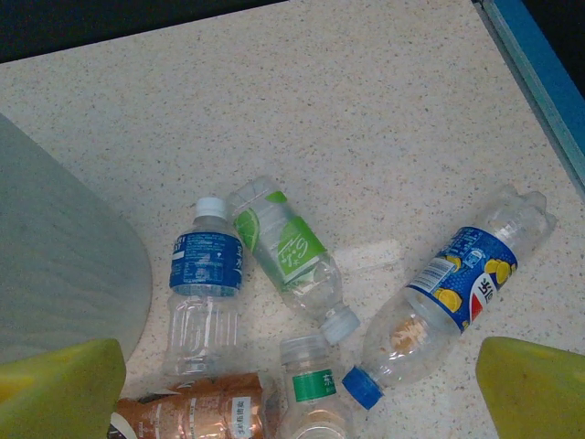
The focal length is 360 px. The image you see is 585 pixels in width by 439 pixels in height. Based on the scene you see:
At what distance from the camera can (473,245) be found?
294 mm

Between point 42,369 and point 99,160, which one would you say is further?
point 99,160

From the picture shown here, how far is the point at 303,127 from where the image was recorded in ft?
1.366

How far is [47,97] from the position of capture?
0.468m

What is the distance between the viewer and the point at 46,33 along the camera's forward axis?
47.9 cm

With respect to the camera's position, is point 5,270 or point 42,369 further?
point 5,270

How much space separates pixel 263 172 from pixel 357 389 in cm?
23.7

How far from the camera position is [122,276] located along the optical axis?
29.1 cm

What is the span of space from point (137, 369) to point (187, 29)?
434 mm

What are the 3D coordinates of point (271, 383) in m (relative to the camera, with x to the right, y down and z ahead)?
(-0.019, 0.131, 0.292)

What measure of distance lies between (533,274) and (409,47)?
303 mm

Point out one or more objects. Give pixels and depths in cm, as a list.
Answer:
- blue-labelled bottle [205, 274]: 29.9 cm
- blue table rail [535, 64]: 43.5 cm

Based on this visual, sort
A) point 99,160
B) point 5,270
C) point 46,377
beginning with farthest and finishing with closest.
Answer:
point 99,160 > point 5,270 > point 46,377

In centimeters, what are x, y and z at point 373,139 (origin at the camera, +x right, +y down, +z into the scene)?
(9.0, -9.4, 40.3)

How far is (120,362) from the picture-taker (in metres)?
0.093

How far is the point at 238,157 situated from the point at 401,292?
230mm

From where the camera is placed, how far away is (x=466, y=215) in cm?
36.2

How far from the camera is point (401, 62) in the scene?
1.438 ft
